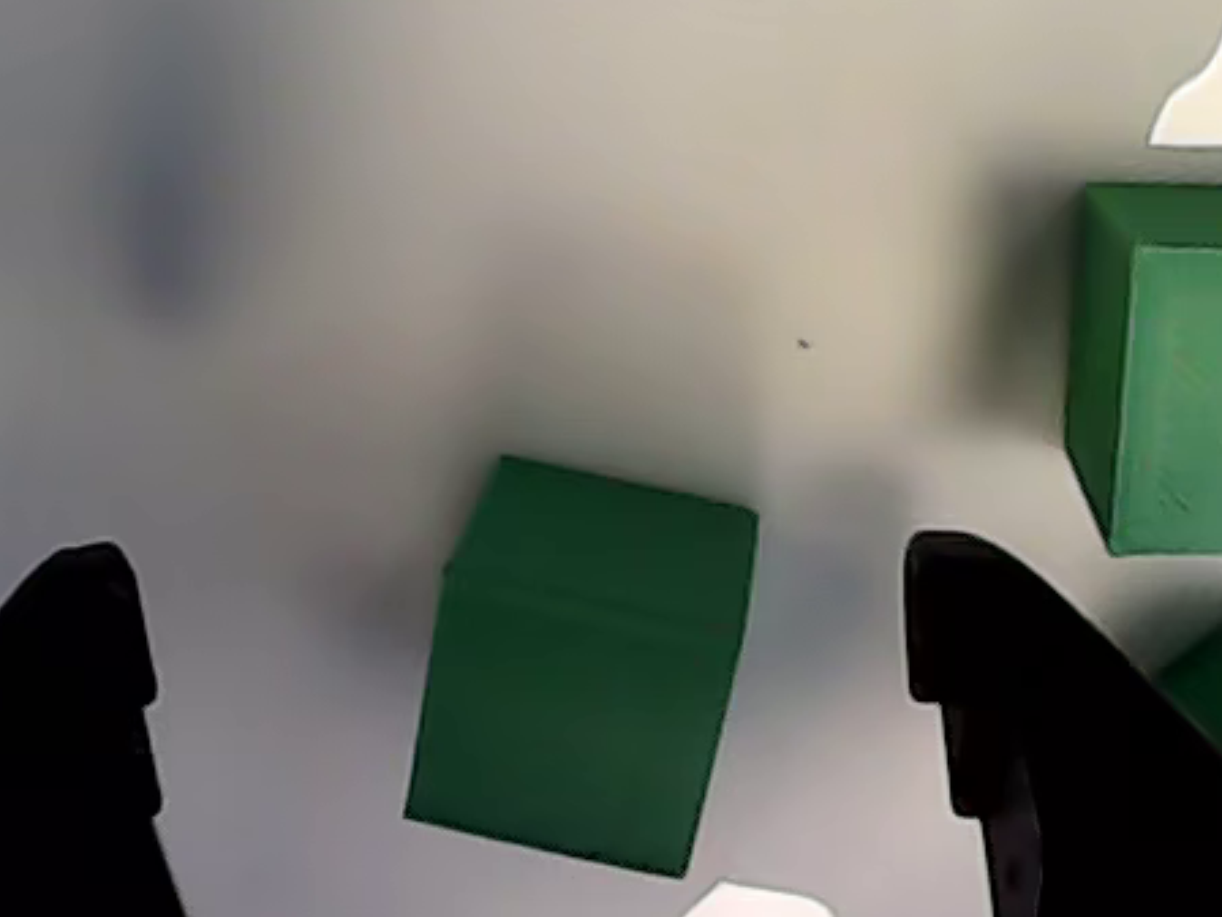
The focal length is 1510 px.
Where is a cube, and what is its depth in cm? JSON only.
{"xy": [591, 608], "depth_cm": 9.7}
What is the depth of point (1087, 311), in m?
0.10
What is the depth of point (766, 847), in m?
0.12
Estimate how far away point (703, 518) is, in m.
0.11
